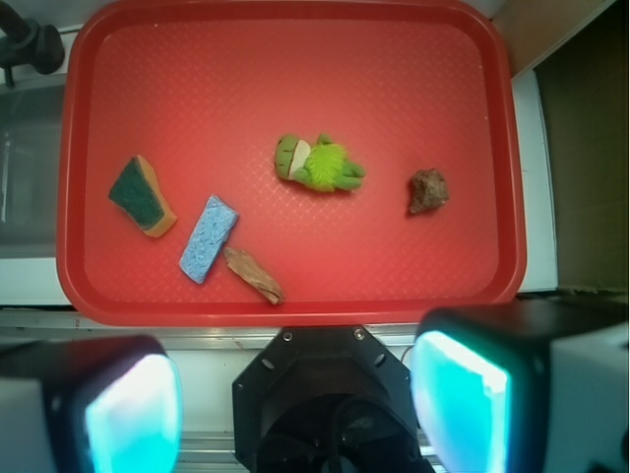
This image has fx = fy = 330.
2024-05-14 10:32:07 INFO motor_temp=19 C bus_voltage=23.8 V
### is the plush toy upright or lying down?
lying down

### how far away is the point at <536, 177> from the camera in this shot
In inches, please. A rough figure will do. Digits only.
12

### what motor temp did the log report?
The log reported a motor temp of 19 C.

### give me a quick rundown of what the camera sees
A red tray holds a green plush toy, a brown rock-like lump, a blue sponge-like block, a green and yellow sponge, and a piece of brown wood or bark. Black gripper hardware with two glowing cyan-white pads is at the bottom of the frame. Part of a sink and a tap show at the left edge.

